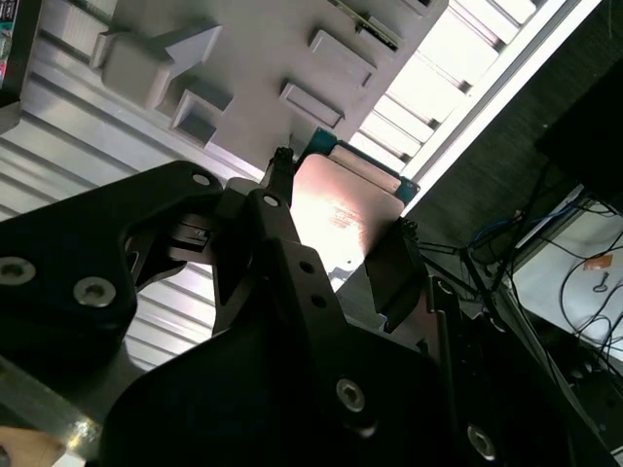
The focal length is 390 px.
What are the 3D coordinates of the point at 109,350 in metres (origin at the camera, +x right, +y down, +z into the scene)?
(-0.033, 0.020, 0.064)

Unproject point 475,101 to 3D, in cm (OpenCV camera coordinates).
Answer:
(14.7, -11.5, 34.0)

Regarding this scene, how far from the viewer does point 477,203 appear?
136.0cm

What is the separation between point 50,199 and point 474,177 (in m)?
1.234

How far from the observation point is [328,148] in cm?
13.2

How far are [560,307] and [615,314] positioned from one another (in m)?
0.223

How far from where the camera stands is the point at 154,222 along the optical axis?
8.9cm

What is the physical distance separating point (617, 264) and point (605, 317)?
270 millimetres

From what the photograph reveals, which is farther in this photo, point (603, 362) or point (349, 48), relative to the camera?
point (603, 362)

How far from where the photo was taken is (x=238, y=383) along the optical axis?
0.065m

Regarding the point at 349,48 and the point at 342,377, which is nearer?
the point at 342,377

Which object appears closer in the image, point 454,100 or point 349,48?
point 349,48

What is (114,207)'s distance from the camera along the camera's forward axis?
8.2 cm

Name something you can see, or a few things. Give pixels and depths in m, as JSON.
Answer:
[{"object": "grey fixture plate", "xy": [262, 50], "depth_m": 0.315}]

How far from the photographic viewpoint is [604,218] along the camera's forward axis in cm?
120.5

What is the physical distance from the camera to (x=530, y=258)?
1.302m

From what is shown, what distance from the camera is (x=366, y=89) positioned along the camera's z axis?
1.078 feet

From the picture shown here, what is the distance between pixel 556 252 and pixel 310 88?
50.28 inches
